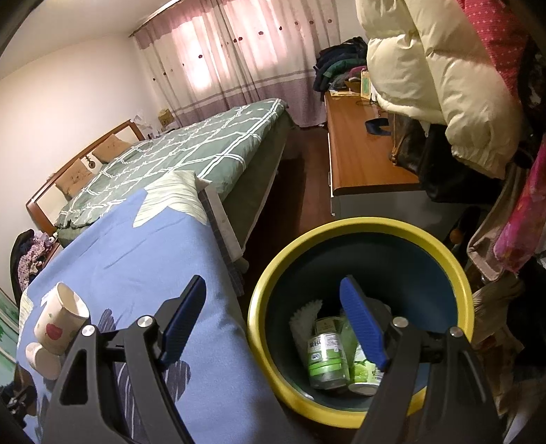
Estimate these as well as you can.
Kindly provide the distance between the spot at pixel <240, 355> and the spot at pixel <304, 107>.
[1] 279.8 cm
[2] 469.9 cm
1
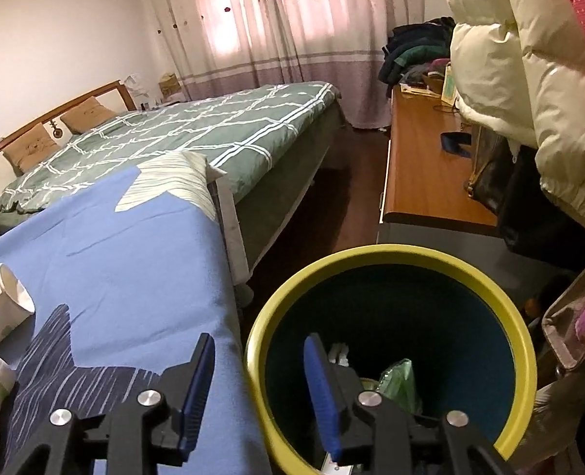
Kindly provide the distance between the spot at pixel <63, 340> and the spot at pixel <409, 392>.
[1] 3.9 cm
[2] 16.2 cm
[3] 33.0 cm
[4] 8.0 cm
3
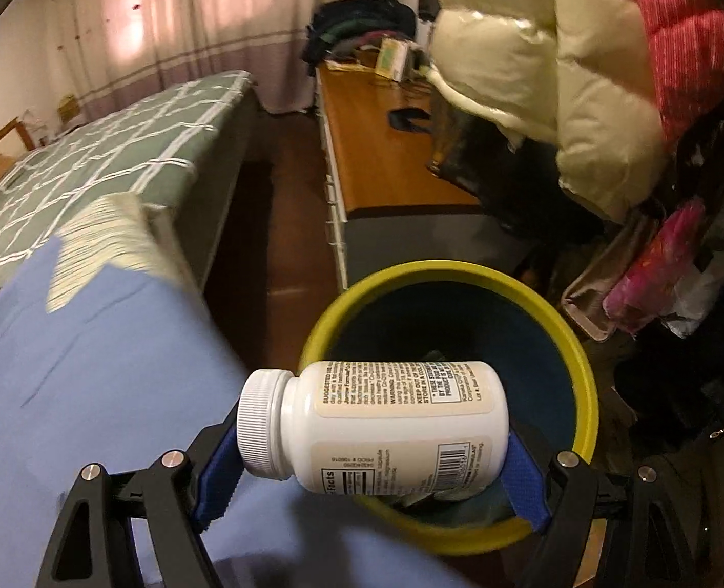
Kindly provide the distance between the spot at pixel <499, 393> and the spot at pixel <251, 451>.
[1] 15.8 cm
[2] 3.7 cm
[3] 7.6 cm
3
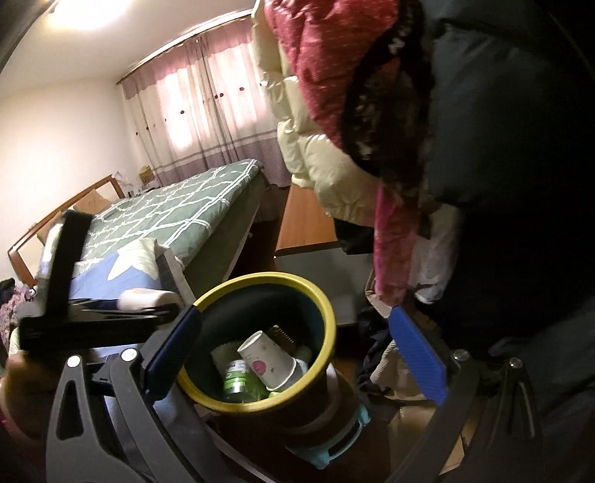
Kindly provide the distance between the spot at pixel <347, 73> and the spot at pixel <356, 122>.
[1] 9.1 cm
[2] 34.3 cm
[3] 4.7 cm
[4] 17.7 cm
3
